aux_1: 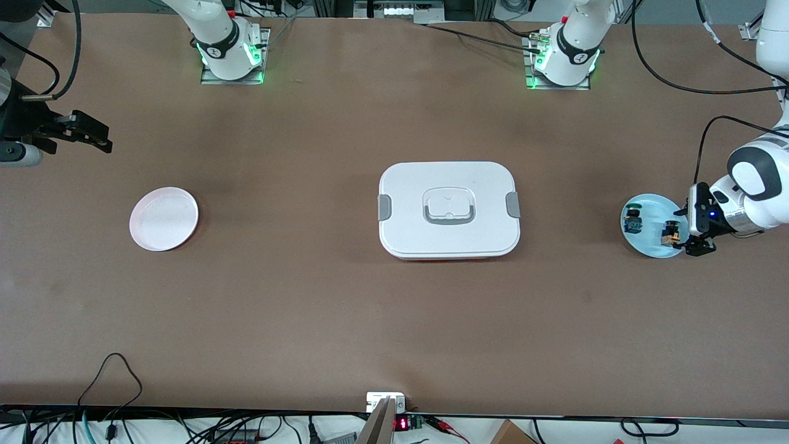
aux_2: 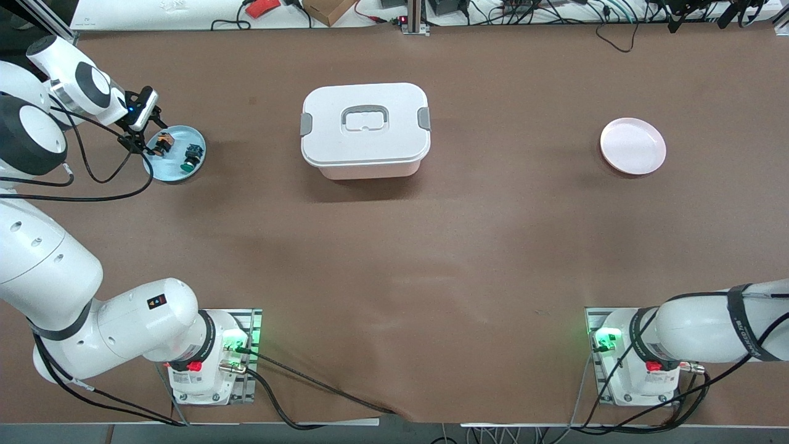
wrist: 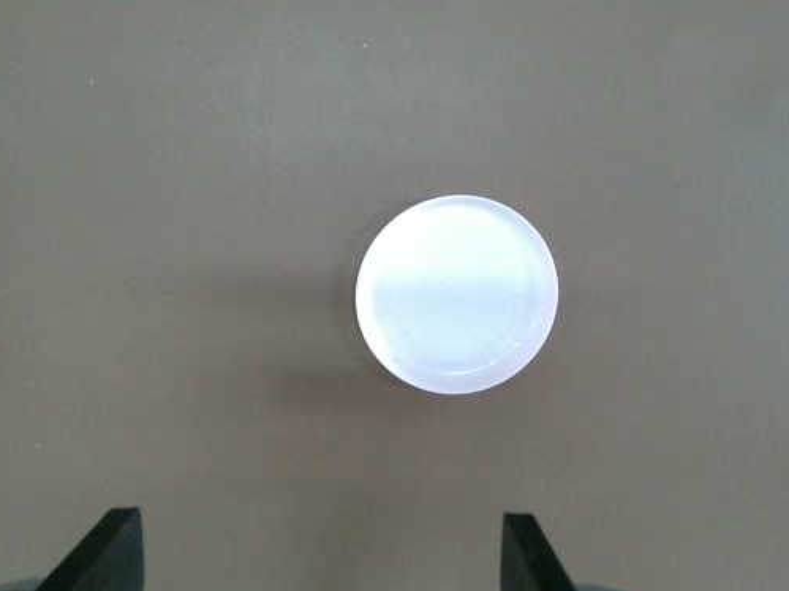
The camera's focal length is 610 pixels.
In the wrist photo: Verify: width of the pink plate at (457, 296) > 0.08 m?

yes

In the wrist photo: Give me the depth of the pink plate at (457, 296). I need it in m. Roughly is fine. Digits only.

0.57

